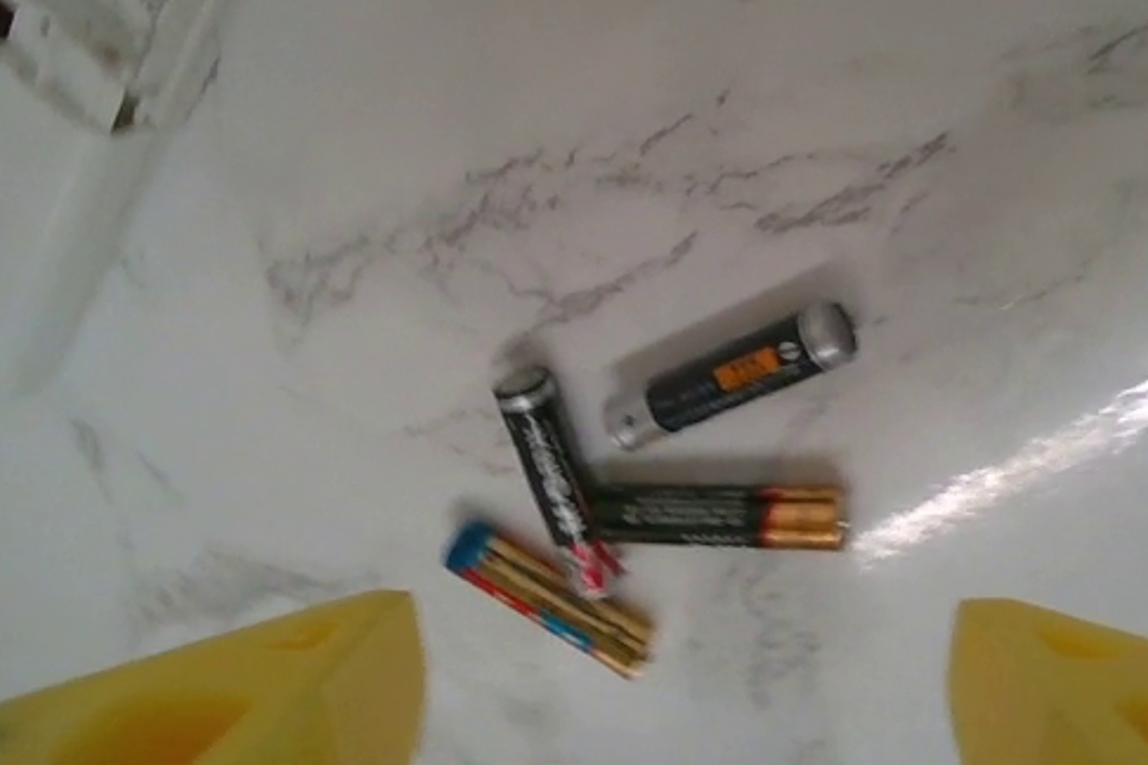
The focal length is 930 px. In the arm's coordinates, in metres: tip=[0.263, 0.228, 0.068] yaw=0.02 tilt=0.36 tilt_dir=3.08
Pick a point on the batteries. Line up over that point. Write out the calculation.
Batteries: at (719, 518)
Where the gripper would land: (823, 382)
Gap right in the image: about -0.013 m
Gap up in the image: about -0.024 m
Image right, in the arm's axes = (cos(yaw), sin(yaw)) = (cos(0.02), sin(0.02)) = (1.000, 0.020)
Image up, in the arm's axes = (-sin(yaw), cos(yaw)) = (-0.020, 1.000)
Move = gap right * image right + gap up * image up = -0.013 * (1.000, 0.020) + (-0.024) * (-0.020, 1.000) = (-0.013, -0.024) m
New position = tip + move = (0.263, 0.228) + (-0.013, -0.024) = (0.250, 0.204) m
Distance to move = sqrt((-0.013)^2 + (-0.024)^2) = 0.027 m
Lined up before moving (within 0.02 m)? 0.027 >= 0.02, so no
